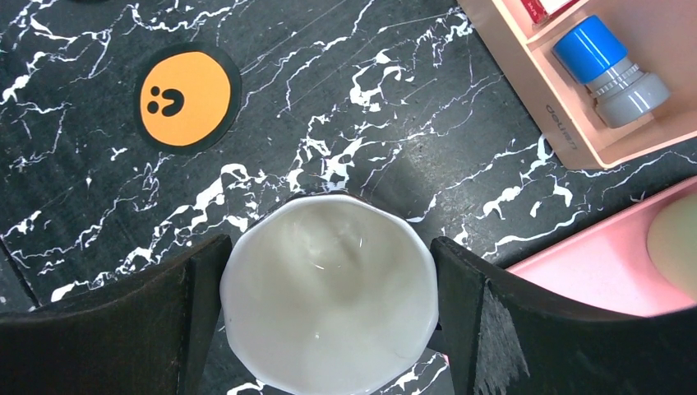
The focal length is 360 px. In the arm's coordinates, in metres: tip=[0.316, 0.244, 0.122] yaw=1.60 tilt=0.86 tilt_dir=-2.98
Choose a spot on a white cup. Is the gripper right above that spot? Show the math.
White cup: pixel (330, 287)
Spot straight below the gripper: (332, 241)
Error right in the picture: about -0.001 m
Error up in the picture: about -0.019 m
Picture right, in the arm's axes = (cos(yaw), sin(yaw)) = (cos(1.60), sin(1.60)) = (-0.029, 1.000)
Picture up, in the arm's axes = (-sin(yaw), cos(yaw)) = (-1.000, -0.029)
Move = error right * picture right + error up * picture up = -0.001 * (-0.029, 1.000) + (-0.019) * (-1.000, -0.029) = (0.019, 0.000) m
Target = tip + move = (0.316, 0.244) + (0.019, 0.000) = (0.335, 0.244) m
Length of the move = sqrt(0.019^2 + 0.000^2) = 0.019 m
Lined up (within 0.02 m)? 0.019 < 0.02, so yes
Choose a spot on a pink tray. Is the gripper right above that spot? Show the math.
Pink tray: pixel (596, 267)
Spot straight below the gripper: (332, 241)
Error right in the picture: about 0.159 m
Error up in the picture: about -0.030 m
Picture right, in the arm's axes = (cos(yaw), sin(yaw)) = (cos(1.60), sin(1.60)) = (-0.029, 1.000)
Picture up, in the arm's axes = (-sin(yaw), cos(yaw)) = (-1.000, -0.029)
Move = error right * picture right + error up * picture up = 0.159 * (-0.029, 1.000) + (-0.030) * (-1.000, -0.029) = (0.025, 0.160) m
Target = tip + move = (0.316, 0.244) + (0.025, 0.160) = (0.341, 0.404) m
Length of the move = sqrt(0.025^2 + 0.160^2) = 0.162 m
Lined up (within 0.02 m)? 0.162 >= 0.02, so no
